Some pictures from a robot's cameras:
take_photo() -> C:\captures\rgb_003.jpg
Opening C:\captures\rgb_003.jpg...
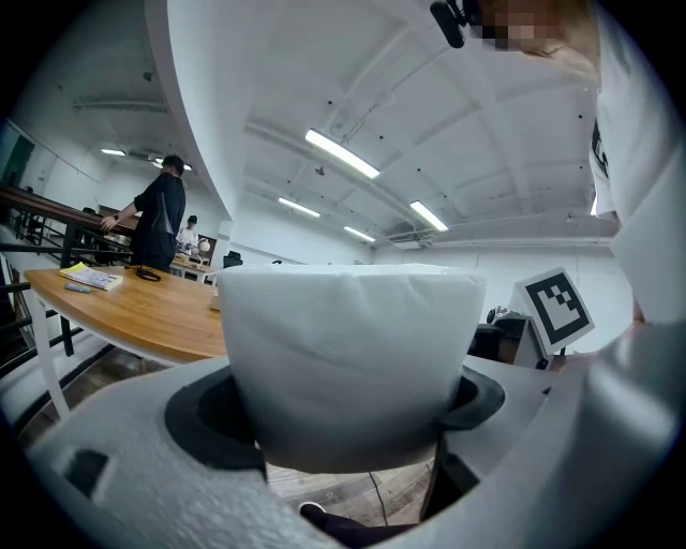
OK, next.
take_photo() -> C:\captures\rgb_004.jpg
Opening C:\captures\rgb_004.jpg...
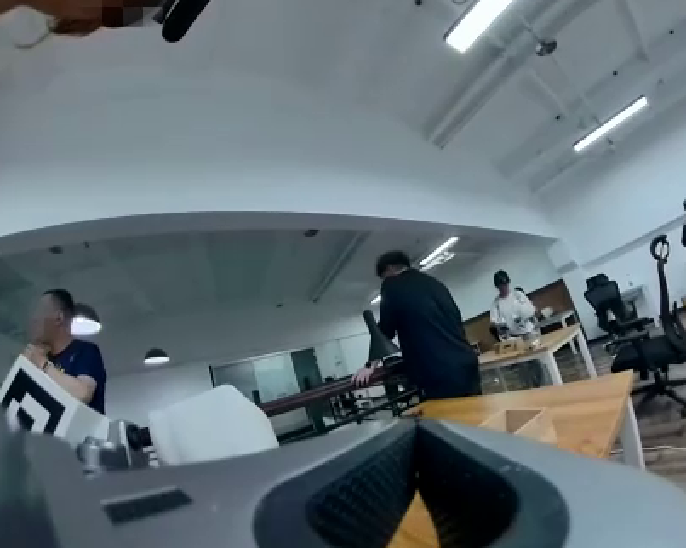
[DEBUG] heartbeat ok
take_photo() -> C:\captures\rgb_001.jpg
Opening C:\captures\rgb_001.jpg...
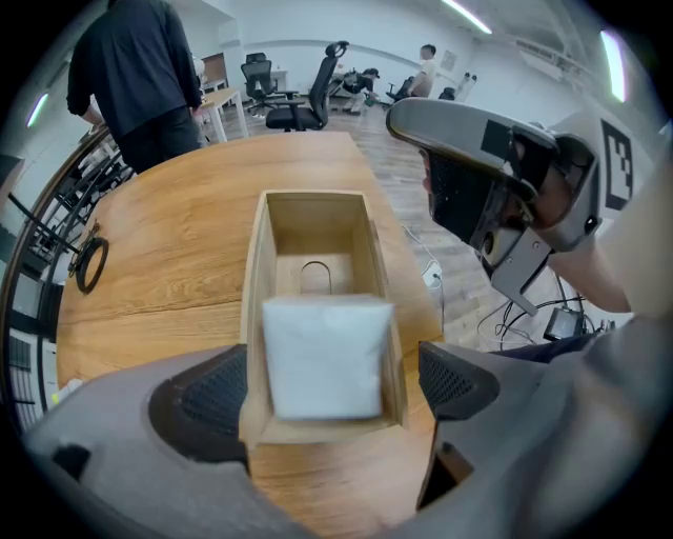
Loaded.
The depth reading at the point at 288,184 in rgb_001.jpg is 0.3 metres.
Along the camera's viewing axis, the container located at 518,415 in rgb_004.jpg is 0.4 metres out.
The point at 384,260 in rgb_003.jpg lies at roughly 6.6 metres from the camera.
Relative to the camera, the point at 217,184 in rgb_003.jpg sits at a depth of 2.3 metres.
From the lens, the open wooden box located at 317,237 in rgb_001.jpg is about 0.2 metres away.
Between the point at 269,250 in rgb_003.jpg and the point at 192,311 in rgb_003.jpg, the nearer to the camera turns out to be the point at 192,311 in rgb_003.jpg.
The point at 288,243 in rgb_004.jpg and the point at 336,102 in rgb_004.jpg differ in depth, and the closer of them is the point at 336,102 in rgb_004.jpg.
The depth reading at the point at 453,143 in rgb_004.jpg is 3.2 metres.
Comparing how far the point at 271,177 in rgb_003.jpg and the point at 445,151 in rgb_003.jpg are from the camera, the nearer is the point at 445,151 in rgb_003.jpg.
